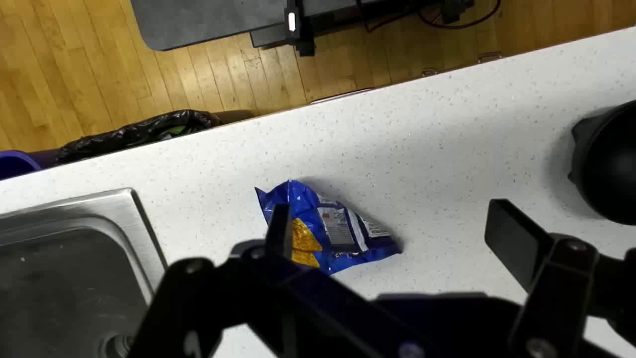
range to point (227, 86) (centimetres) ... 128.3
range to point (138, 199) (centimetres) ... 43.9
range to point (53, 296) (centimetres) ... 49.2
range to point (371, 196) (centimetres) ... 42.1
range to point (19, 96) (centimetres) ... 132.2
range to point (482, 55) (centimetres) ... 122.2
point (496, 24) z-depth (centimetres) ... 118.3
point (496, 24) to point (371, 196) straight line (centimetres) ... 105.3
